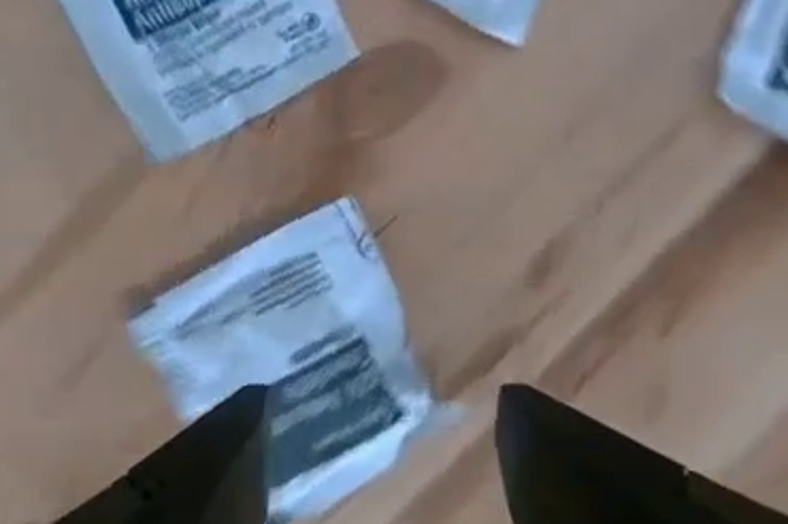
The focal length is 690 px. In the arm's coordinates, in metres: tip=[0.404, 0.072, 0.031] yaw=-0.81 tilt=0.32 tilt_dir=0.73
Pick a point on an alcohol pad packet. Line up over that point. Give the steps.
Alcohol pad packet: at (284, 320)
Where the gripper would land: (370, 366)
Gap right in the image ≈ -0.019 m
Gap up in the image ≈ 0.010 m
Image right, in the arm's axes = (cos(yaw), sin(yaw)) = (cos(-0.81), sin(-0.81)) = (0.689, -0.724)
Image up, in the arm's axes = (-sin(yaw), cos(yaw)) = (0.724, 0.689)
Move = gap right × image right + gap up × image up = -0.019 × (0.689, -0.724) + 0.010 × (0.724, 0.689) = (-0.006, 0.021) m
Target = tip + move = (0.404, 0.072) + (-0.006, 0.021) = (0.398, 0.093) m
Length of the move = √((-0.006)² + 0.021²) = 0.022 m
Lined up before moving (within 0.02 m)? 0.022 ≥ 0.02, so no
